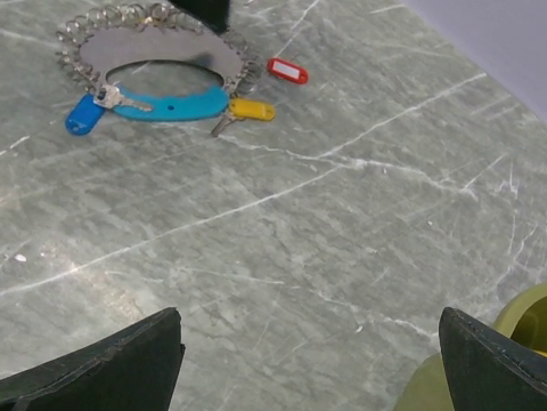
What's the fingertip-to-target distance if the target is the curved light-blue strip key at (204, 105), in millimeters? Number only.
378
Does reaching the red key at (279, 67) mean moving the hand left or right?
left
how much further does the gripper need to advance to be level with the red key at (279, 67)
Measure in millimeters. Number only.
413
